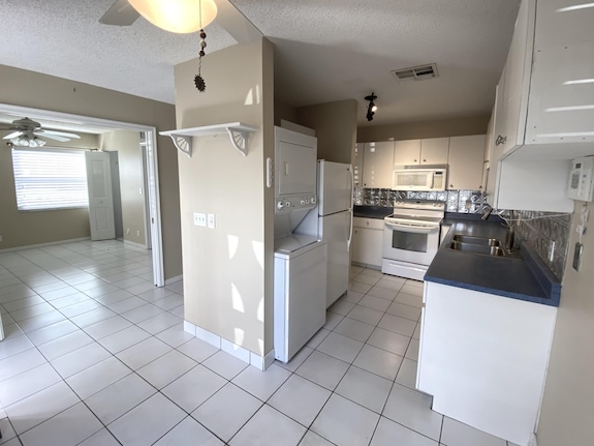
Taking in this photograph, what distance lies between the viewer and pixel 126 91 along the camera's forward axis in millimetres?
3103

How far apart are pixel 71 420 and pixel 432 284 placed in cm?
239

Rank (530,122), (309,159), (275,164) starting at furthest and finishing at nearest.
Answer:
(309,159) → (275,164) → (530,122)

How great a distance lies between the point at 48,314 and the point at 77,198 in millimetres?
4266

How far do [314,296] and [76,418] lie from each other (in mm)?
1801

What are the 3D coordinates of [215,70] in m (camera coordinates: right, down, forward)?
(-0.64, -1.20, 2.10)

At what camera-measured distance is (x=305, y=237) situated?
8.87 ft

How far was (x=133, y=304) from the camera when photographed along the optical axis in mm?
3247

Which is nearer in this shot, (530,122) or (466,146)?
(530,122)

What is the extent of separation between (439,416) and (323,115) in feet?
10.2

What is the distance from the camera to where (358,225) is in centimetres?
445

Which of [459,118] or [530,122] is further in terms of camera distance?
[459,118]

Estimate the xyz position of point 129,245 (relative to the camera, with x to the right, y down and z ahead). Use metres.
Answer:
(-3.64, 0.48, 5.96)

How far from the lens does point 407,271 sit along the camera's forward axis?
401cm

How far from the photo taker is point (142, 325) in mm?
2808

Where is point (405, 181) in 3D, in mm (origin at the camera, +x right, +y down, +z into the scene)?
(1715, -660, 4227)

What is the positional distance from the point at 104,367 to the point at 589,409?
9.42 ft

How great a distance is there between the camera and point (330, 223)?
2851 mm

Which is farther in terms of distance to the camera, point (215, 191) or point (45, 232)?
point (45, 232)

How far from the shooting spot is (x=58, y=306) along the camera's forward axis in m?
3.20

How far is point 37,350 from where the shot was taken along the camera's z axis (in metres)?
2.41

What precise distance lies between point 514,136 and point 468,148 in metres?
3.38

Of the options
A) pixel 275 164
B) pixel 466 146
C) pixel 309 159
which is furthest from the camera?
pixel 466 146
